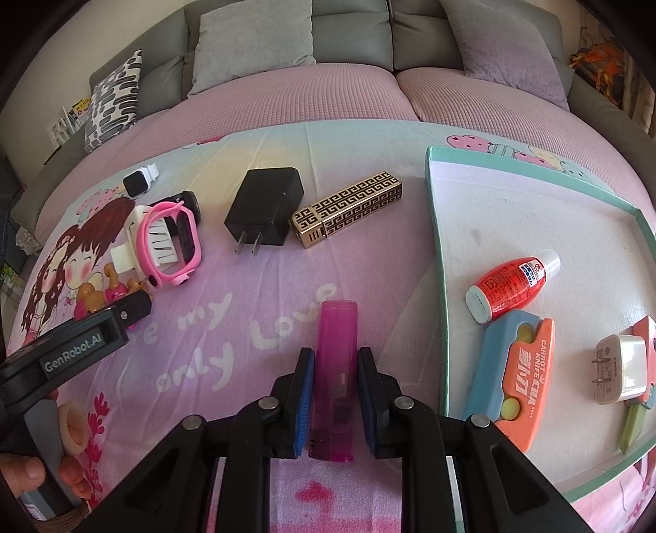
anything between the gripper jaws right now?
a translucent magenta stick-like object

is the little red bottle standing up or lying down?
It's lying on its side with the white cap on.

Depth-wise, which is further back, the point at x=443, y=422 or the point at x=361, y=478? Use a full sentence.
Out of the point at x=443, y=422 and the point at x=361, y=478, the one further from the camera is the point at x=361, y=478.

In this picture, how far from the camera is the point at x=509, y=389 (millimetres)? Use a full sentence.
The range from the camera to the point at x=509, y=389 is 85 mm.

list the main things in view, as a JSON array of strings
["sofa", "cushions", "table with printed cover", "white tray with teal rim", "small red bottle with white cap", "blue and orange object", "white plug adapter", "black plug adapter", "gold and black patterned block", "translucent magenta object", "pink and white strapped item", "gripper"]

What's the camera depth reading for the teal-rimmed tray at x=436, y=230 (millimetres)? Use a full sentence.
The distance from the camera to the teal-rimmed tray at x=436, y=230 comes out to 127 mm.

